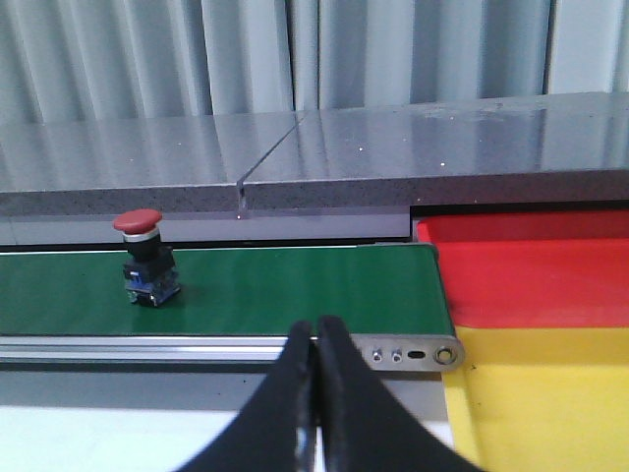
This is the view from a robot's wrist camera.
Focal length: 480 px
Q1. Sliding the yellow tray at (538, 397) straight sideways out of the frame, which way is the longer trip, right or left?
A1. Left.

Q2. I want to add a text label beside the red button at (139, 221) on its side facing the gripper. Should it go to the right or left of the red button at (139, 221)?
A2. Right.

